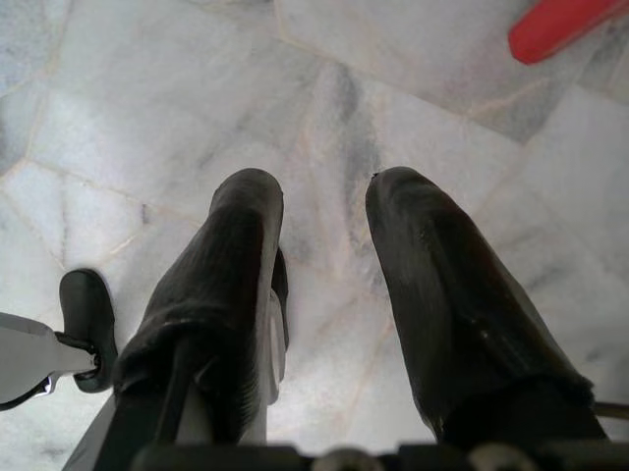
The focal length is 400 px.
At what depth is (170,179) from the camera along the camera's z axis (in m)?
0.601

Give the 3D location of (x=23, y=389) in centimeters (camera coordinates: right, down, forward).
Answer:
(-29.1, 15.8, 39.6)

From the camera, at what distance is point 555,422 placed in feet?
0.234

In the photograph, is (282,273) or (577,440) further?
(282,273)

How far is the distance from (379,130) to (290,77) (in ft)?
0.527

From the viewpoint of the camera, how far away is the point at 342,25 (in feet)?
1.979

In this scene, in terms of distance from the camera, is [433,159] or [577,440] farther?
[433,159]

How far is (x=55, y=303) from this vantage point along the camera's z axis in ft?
1.980

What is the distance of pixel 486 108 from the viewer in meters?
0.631

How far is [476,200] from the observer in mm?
639

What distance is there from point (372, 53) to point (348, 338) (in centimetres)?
45.1

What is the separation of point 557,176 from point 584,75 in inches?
6.77

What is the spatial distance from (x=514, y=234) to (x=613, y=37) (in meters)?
0.364

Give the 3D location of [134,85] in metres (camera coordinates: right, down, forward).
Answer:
(-0.268, -0.221, 0.591)

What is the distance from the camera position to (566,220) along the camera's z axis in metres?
0.657

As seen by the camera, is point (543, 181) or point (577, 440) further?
point (543, 181)

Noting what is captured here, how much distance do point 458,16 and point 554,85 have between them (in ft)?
0.647

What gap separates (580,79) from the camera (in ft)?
2.116

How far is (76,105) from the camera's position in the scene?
0.588 m

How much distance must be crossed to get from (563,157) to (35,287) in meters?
0.868

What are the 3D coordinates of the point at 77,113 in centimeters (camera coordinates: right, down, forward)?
(-35.3, -17.9, 58.8)
